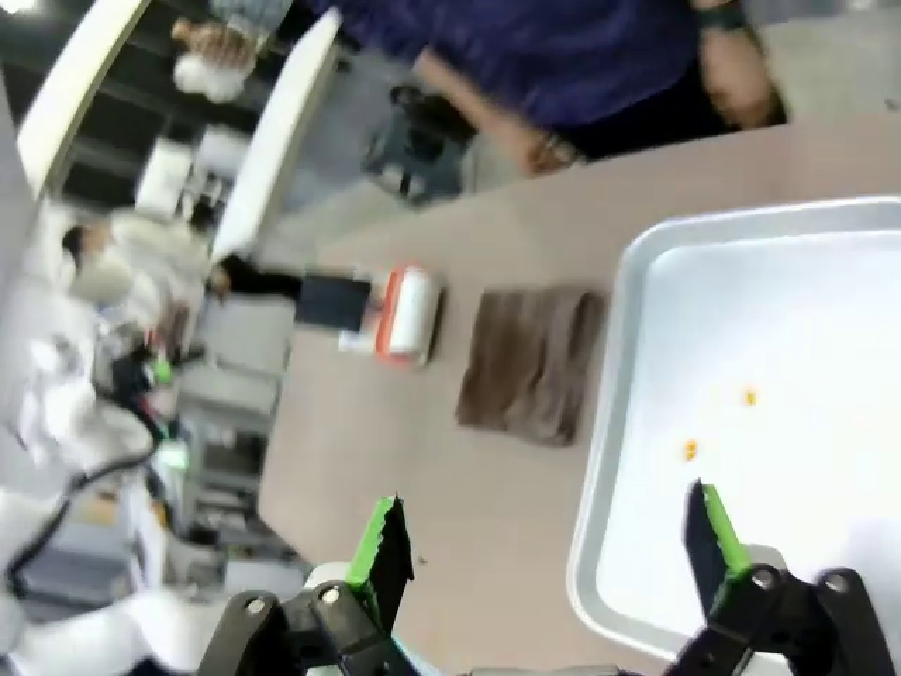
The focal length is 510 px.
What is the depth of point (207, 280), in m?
2.220
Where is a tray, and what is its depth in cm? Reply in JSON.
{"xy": [755, 337], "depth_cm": 34.9}
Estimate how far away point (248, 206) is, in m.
1.758
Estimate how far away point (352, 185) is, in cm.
301.6
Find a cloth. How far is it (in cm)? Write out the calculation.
Pixel: (532, 337)
Edge pixels: (513, 433), (545, 289)
Size in the image = √((545 - 513)² + (433 - 289)²) = 148 px
Actual size ≈ 15.1 cm
Distance = focal length · actual size / size in the image = 510 · 15.1 / 148 = 52.0 cm
